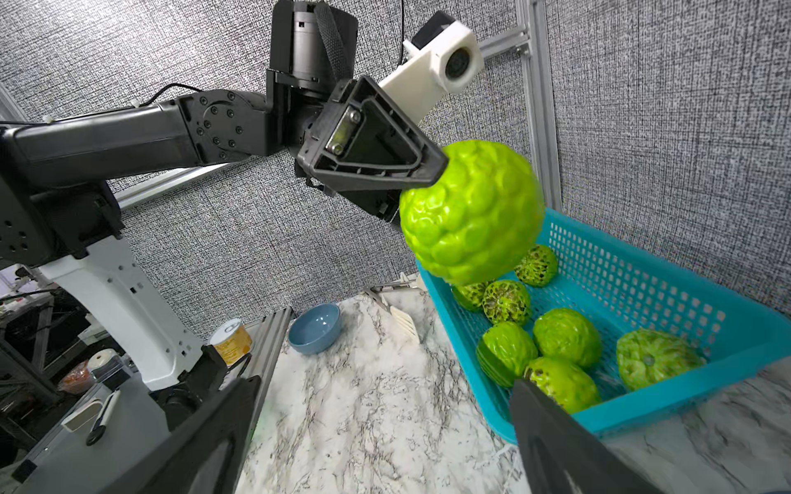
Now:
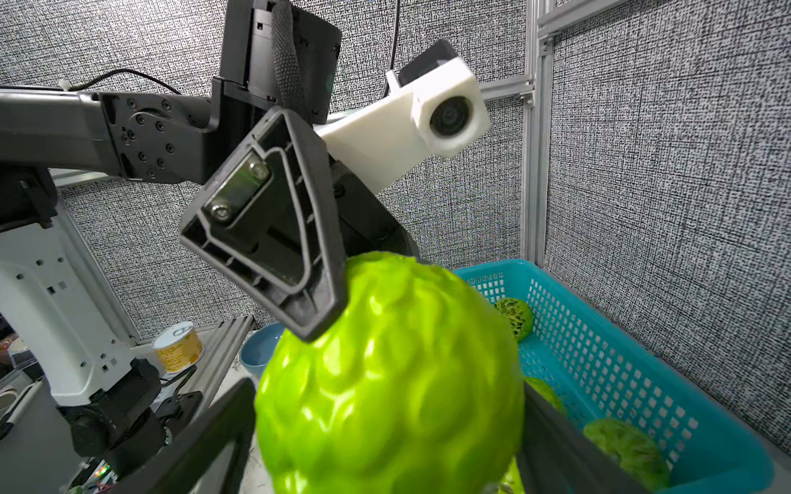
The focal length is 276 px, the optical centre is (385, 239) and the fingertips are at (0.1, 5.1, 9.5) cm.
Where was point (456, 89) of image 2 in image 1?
[460, 43]
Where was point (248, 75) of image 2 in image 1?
[292, 65]
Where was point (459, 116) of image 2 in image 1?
[463, 62]
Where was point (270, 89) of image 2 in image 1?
[313, 71]
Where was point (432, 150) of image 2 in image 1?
[447, 89]
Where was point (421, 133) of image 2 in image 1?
[439, 79]
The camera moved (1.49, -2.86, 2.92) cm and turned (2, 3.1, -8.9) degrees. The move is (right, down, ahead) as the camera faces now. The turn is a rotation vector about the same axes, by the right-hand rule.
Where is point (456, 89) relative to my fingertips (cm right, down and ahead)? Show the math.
Match in image 1: (460, 43)
Lens distortion: small, but non-square pixels can throw off triangulation
Depth ≈ 11.5 cm
Right of the camera ≈ 3.0 cm
Down from the camera ≈ -5.8 cm
From the fingertips = (right, down, depth) - fingertips = (3.0, -5.8, 11.5) - (0.1, 5.1, 9.5) = (2.9, -10.9, 2.0) cm
If I closed now, would that point be between the fingertips? no
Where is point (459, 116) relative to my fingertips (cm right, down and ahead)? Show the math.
Match in image 1: (463, 62)
Lens distortion: small, but non-square pixels can throw off triangulation
Depth ≈ 12.5 cm
Right of the camera ≈ 3.3 cm
Down from the camera ≈ -5.2 cm
From the fingertips = (right, down, depth) - fingertips = (3.3, -5.2, 12.5) - (0.1, 5.1, 9.5) = (3.2, -10.3, 3.0) cm
If I closed now, would that point be between the fingertips? no
